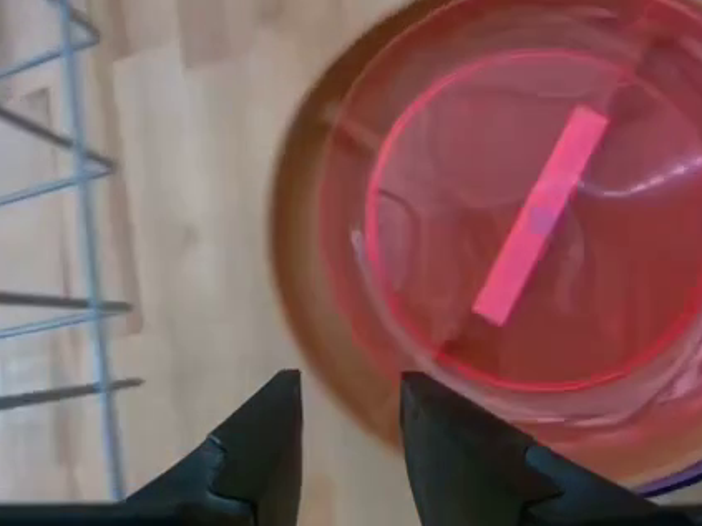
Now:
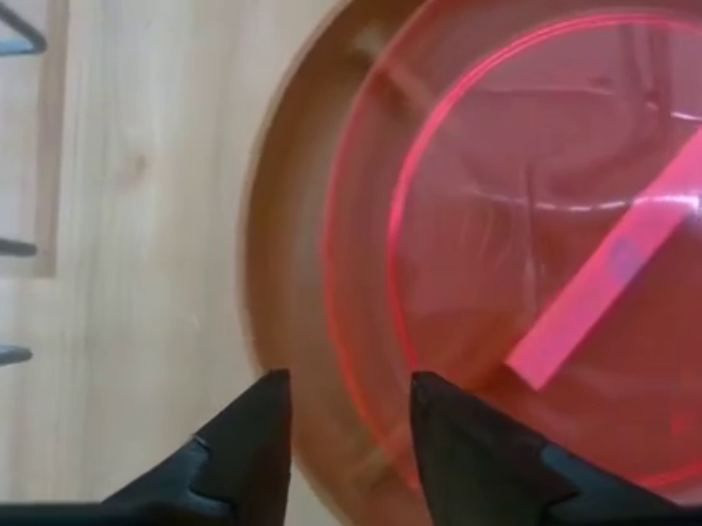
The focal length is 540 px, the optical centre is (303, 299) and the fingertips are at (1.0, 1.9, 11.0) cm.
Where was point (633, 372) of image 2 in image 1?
[562, 297]
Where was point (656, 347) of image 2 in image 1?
[575, 276]
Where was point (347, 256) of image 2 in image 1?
[341, 257]
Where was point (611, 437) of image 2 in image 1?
[558, 346]
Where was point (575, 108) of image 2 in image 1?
[479, 122]
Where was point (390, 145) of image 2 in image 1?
[356, 178]
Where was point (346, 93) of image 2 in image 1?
[320, 147]
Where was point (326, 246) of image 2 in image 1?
[325, 255]
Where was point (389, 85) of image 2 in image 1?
[346, 136]
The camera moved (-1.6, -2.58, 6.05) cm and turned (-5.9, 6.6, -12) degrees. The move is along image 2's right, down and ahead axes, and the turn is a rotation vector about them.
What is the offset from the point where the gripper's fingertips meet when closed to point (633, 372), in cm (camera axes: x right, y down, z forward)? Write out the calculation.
In image 1: (562, 297)
Lens distortion: small
With the camera's turn undone = (562, 297) rotated by (5.9, -6.6, 12) degrees = (490, 288)
Parallax in x = 490 - 633 = -143 px
Pixels from centre = 490 - 303 = 187 px
Depth = (focal length * move right - pixels from centre * move ahead) / parallax = (540 * (-1.6) - 187 * 6.05) / (-143) = (-864 - 1131.35) / (-143) = -1995.35 / (-143) = 14.0 cm
Right of the camera = (x - centre x) * depth / focal length = (633 - 303) * 14.0 / 540 = 8.6 cm
Down from the camera = (y - centre y) * depth / focal length = (372 - 299) * 14.0 / 540 = 1.9 cm
Offset = (right, down, depth) - fingertips = (8.6, 1.9, 14.0) - (1.0, 1.9, 11.0) = (7.6, 0.0, 3.0) cm
Between the fingers? no
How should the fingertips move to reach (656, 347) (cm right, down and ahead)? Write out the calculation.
In image 1: (575, 276)
Lens distortion: small
With the camera's turn undone = (575, 276) rotated by (5.9, -6.6, 12) degrees = (507, 271)
Parallax in x = 507 - 656 = -149 px
Pixels from centre = 507 - 303 = 204 px
Depth = (focal length * move right - pixels from centre * move ahead) / parallax = (540 * (-1.6) - 204 * 6.05) / (-149) = (-864 - 1234.2) / (-149) = -2098.2 / (-149) = 14.1 cm
Right of the camera ≈ 9.4 cm
Down from the camera ≈ 1.3 cm
Offset = (right, down, depth) - fingertips = (9.4, 1.3, 14.1) - (1.0, 1.9, 11.0) = (8.4, -0.6, 3.1) cm
Between the fingers? no
